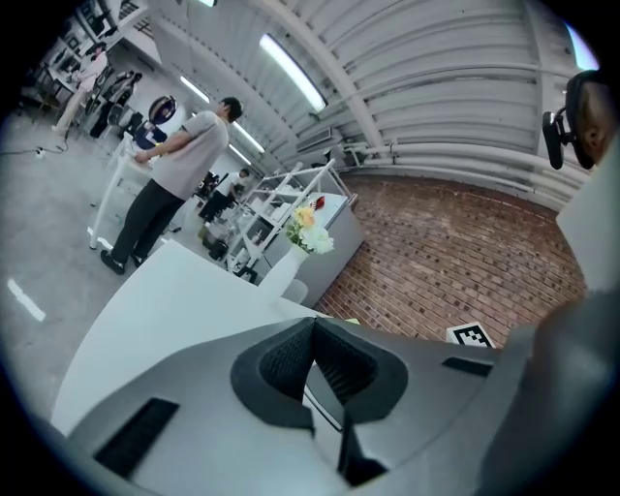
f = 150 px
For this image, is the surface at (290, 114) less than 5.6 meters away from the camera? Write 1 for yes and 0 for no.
1

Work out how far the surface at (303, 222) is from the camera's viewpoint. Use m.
~0.44 meters

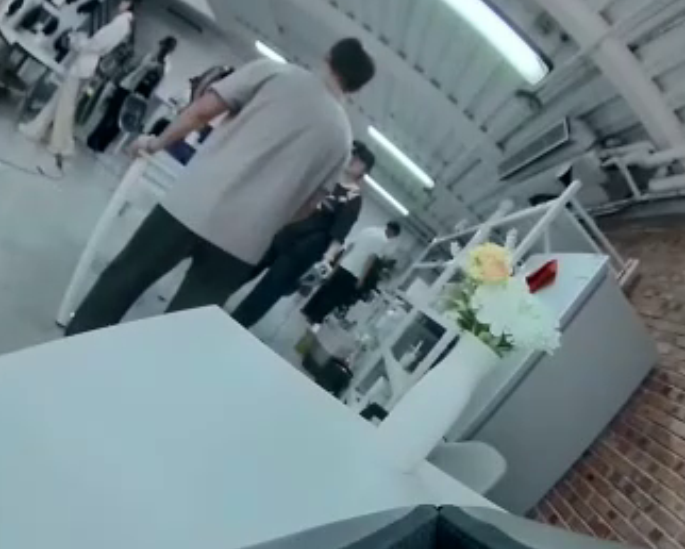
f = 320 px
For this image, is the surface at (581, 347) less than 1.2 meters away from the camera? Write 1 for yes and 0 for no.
1

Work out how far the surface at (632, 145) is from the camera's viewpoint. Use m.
~1.55 meters

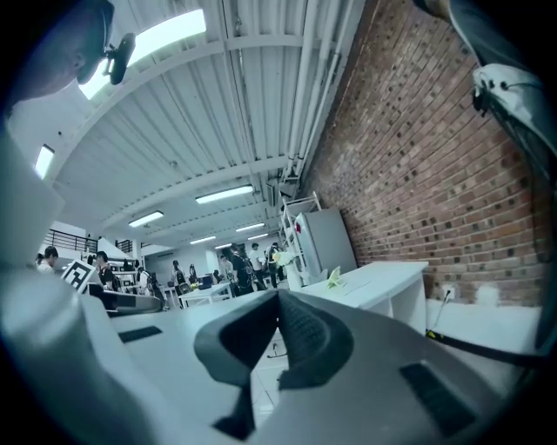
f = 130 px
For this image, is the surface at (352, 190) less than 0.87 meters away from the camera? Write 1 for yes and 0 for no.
0

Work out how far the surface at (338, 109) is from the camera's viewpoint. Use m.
~1.16 meters

